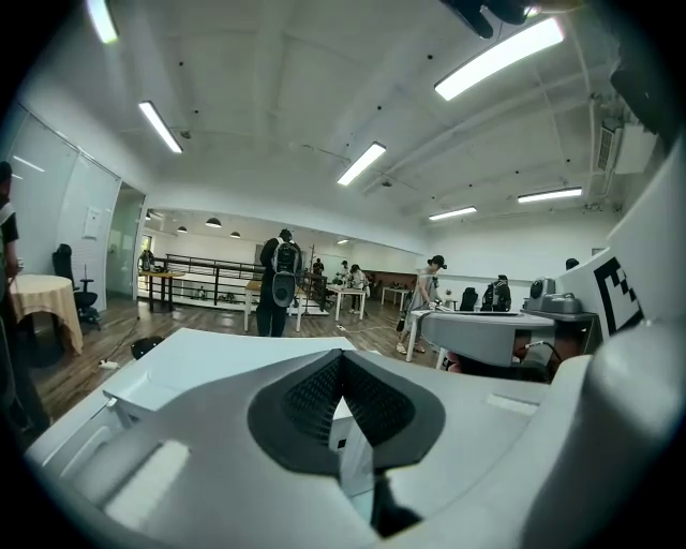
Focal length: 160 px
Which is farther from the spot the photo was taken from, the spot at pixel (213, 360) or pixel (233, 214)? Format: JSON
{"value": "pixel (233, 214)"}
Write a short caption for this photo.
Gripper's view of people in a bright workspace
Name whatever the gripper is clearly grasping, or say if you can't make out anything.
Nothing clearly visible in its grasp.
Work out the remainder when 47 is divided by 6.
5
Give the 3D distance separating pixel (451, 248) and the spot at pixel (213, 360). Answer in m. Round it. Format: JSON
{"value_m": 6.0}
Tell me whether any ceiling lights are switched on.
Yes, several are on.
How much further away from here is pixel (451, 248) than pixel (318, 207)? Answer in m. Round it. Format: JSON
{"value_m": 0.8}
